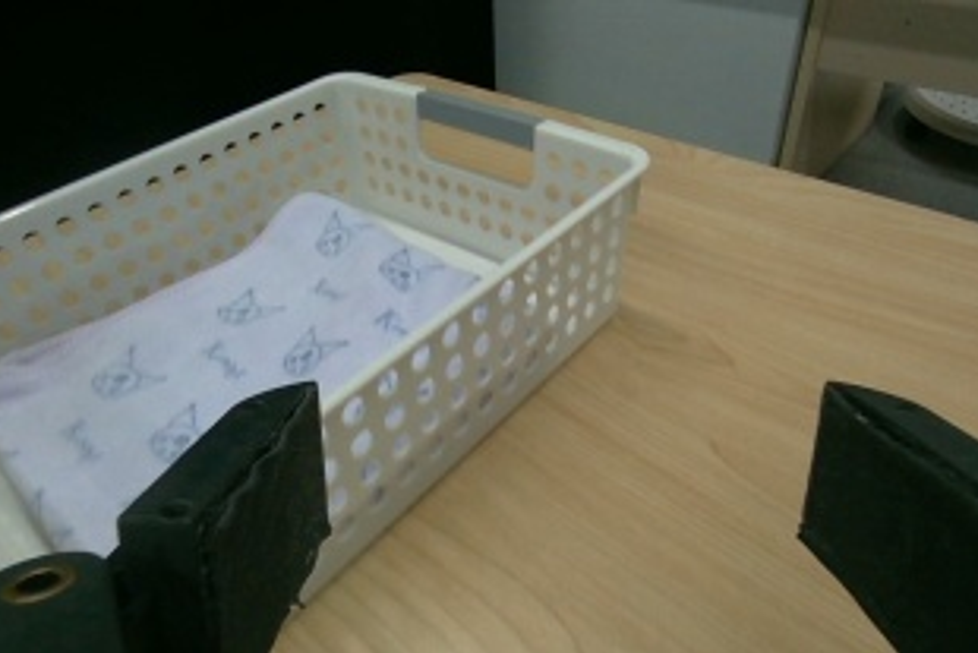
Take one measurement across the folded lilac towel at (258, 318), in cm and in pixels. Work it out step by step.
Actual size ≈ 19.0 cm
Opposite edges: (14, 481), (395, 228)
Apparent size = sqrt((395 - 14)^2 + (481 - 228)^2) = 457 px
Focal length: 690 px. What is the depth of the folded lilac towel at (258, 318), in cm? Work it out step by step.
Depth = focal length * actual size / apparent size = 690 * 19.0 / 457 = 28.7 cm
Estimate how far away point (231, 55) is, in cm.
96.9
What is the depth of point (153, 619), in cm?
6.5
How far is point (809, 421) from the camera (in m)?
0.282
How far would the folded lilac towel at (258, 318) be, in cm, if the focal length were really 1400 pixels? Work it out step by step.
Depth = focal length * actual size / apparent size = 1400 * 19.0 / 457 = 58.2 cm
